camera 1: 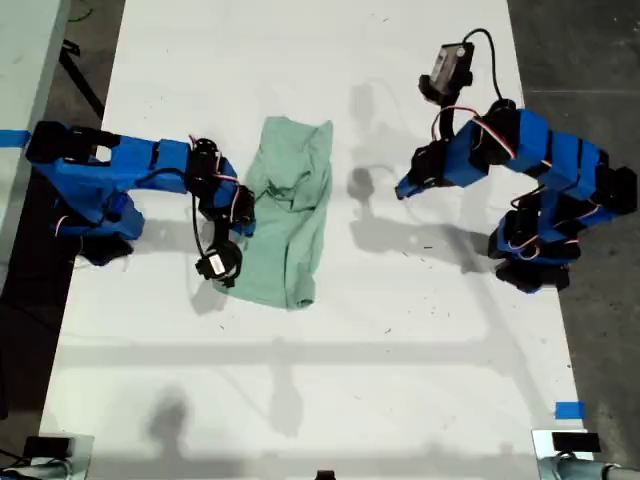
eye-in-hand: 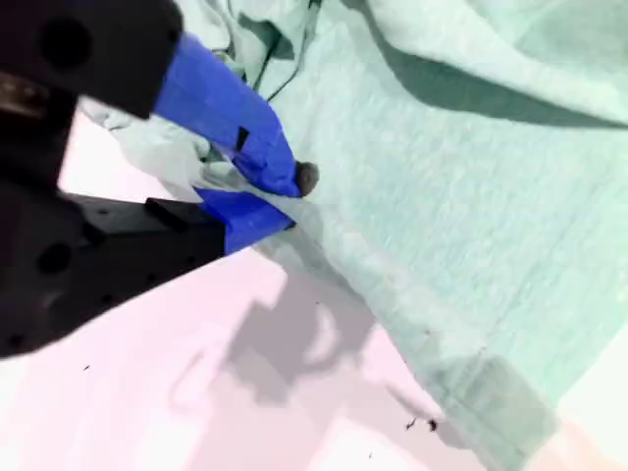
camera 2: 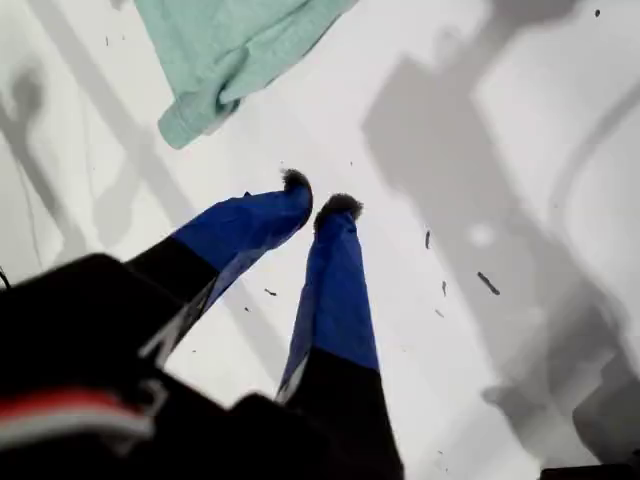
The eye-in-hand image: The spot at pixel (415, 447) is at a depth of 12 cm.
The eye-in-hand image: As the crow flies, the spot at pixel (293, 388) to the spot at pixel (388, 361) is 4 cm.
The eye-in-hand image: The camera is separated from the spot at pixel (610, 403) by 10 cm.
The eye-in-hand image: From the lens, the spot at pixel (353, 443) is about 13 cm away.
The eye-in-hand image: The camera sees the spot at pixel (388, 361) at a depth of 13 cm.
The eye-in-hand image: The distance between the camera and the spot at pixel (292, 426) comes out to 14 cm.
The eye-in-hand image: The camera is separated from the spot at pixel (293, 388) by 14 cm.
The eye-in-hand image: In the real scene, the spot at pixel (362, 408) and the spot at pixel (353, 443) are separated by 1 cm, point to point.
